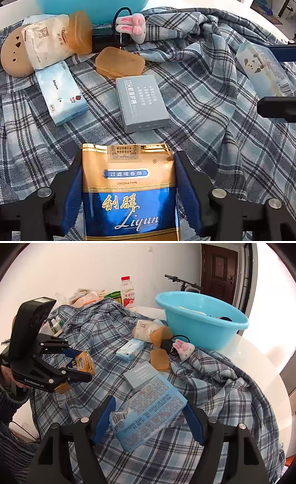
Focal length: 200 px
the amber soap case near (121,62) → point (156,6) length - 21.5 cm
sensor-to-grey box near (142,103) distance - 20.9 cm
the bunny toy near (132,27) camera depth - 24.7 cm
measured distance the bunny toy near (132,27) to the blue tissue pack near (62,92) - 13.2 cm
